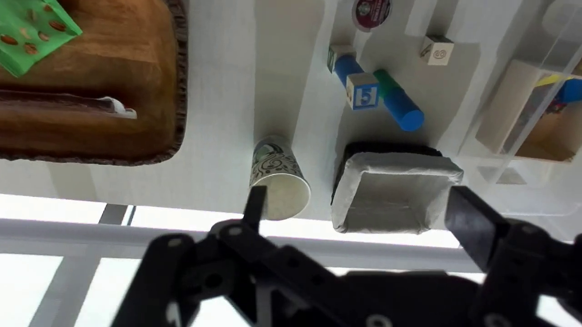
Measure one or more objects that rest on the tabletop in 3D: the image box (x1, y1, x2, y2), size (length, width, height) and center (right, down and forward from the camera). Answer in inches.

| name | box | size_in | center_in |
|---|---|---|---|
| wooden letter block | [327, 45, 356, 74] | [1.6, 0.9, 1.1] | [2.4, -5.7, 17.3] |
| wooden letter block | [420, 35, 454, 65] | [1.2, 1.2, 1.1] | [7.7, -6.1, 17.8] |

